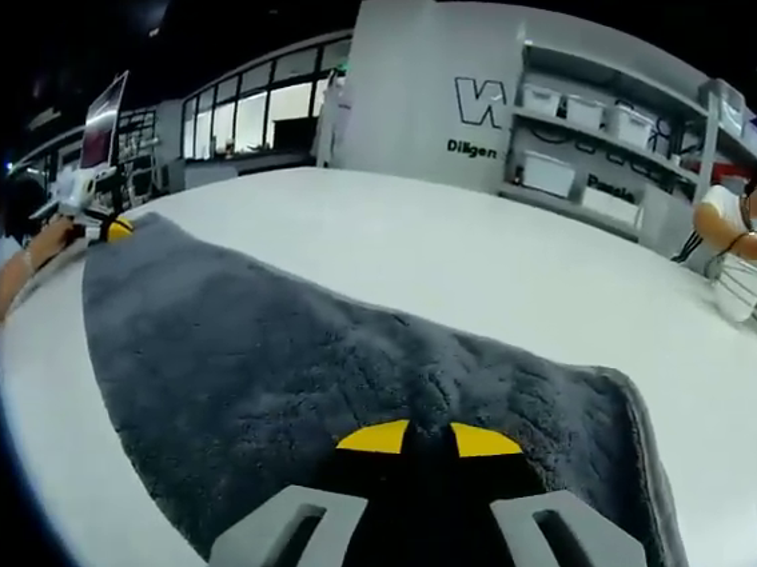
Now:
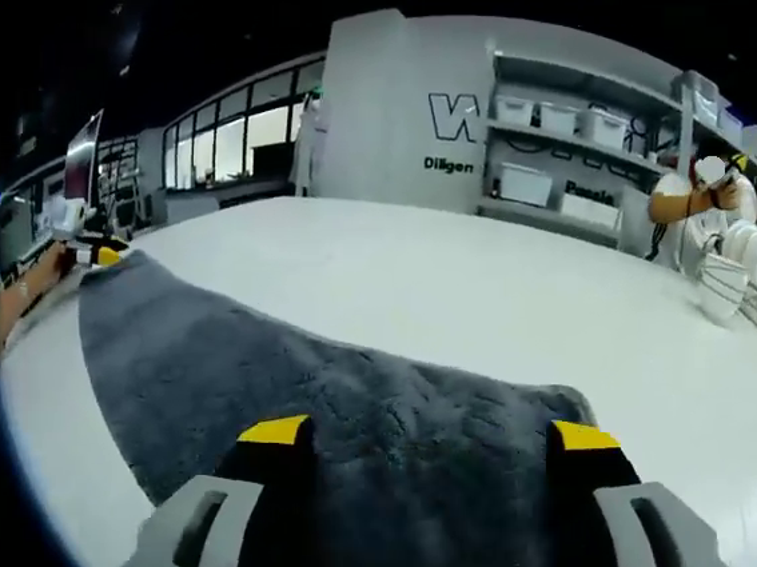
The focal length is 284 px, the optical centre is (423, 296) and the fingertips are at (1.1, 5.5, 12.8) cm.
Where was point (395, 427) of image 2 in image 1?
[439, 400]
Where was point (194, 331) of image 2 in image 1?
[204, 287]
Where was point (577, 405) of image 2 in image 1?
[623, 388]
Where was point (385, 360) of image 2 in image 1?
[421, 325]
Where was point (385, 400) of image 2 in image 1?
[425, 368]
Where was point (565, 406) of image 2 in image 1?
[610, 389]
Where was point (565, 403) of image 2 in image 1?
[610, 386]
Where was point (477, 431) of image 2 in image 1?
[525, 409]
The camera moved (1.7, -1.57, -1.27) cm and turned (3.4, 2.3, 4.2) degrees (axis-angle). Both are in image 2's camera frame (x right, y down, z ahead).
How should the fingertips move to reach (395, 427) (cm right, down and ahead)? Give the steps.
Match in image 1: (439, 400)
Lens distortion: too large to triangulate
Depth by eye ≈ 14.5 cm
Right of the camera ≈ -1.5 cm
Down from the camera ≈ 7.3 cm
From the fingertips = (right, down, depth) - fingertips = (-1.5, 7.3, 14.5) - (1.1, 5.5, 12.8) = (-2.6, 1.8, 1.7) cm
Between the fingers? no
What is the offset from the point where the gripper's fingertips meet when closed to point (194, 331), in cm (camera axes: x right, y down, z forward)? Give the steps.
Match in image 1: (204, 287)
Lens distortion: too large to triangulate
Depth by eye ≈ 19.4 cm
Right of the camera ≈ -20.9 cm
Down from the camera ≈ 3.2 cm
From the fingertips = (right, down, depth) - fingertips = (-20.9, 3.2, 19.4) - (1.1, 5.5, 12.8) = (-22.0, -2.3, 6.6) cm
Between the fingers? no
